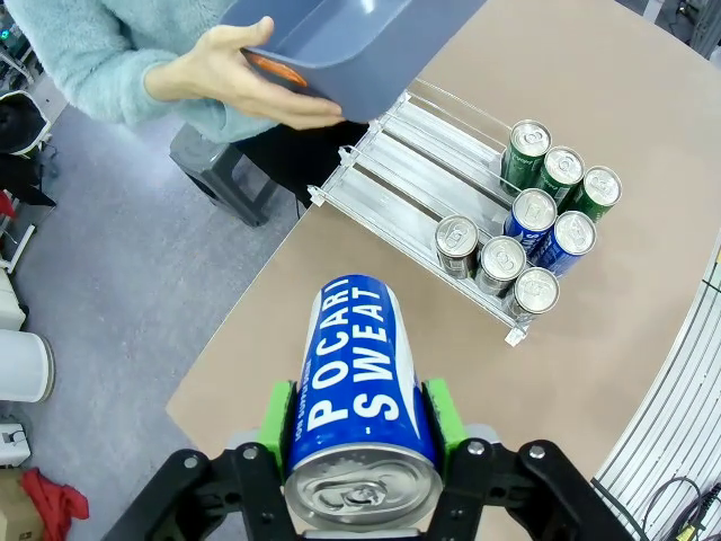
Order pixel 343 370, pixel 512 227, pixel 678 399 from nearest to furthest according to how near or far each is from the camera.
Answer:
pixel 343 370, pixel 512 227, pixel 678 399

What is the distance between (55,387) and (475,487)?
2385mm

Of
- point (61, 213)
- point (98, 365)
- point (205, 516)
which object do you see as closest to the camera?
point (205, 516)

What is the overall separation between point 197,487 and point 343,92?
328 millimetres

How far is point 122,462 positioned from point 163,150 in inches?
61.44

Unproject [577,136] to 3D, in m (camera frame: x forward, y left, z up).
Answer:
(0.573, -0.353, 0.223)

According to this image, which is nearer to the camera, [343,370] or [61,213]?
[343,370]

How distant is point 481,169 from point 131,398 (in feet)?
5.73

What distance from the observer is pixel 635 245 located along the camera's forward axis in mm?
522

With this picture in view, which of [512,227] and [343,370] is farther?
[512,227]

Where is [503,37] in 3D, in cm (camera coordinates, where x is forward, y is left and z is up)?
(63.8, -26.5, 44.1)

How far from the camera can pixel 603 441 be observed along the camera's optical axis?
1.559 feet

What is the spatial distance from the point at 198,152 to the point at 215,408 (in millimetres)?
1014

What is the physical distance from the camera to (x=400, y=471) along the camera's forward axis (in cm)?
10.5

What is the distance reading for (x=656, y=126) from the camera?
0.55 metres

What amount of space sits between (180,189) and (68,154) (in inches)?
44.67

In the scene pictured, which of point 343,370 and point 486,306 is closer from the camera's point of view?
point 343,370

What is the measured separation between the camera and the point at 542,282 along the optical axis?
0.42 metres

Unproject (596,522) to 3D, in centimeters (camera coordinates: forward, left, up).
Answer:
(6.9, -5.4, -5.7)

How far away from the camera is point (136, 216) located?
1.79m

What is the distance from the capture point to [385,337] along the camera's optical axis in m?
0.16

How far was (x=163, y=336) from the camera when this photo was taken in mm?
1619

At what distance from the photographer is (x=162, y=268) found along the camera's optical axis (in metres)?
1.70
